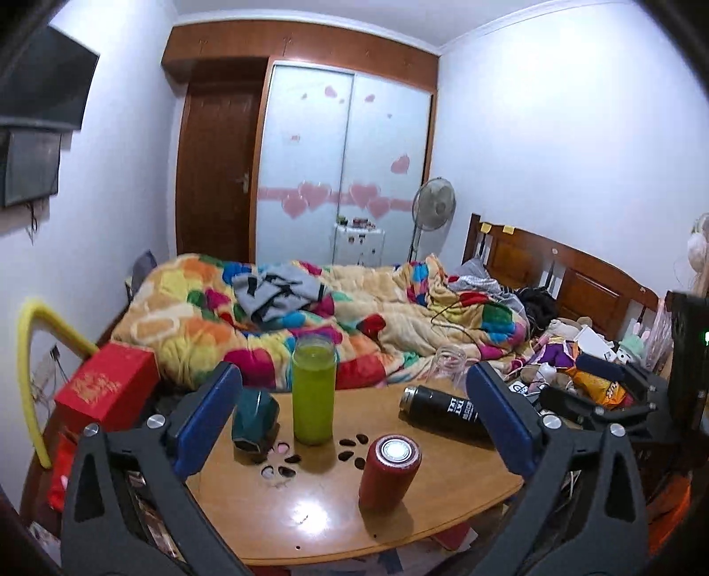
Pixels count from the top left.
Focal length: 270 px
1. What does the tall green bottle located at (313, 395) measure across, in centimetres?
6.2 cm
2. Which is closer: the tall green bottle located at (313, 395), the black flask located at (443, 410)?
the tall green bottle
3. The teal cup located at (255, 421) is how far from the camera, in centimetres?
35.3 cm
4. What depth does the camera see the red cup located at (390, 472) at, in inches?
9.2 in
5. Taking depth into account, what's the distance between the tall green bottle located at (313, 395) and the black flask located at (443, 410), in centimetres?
23.7 cm
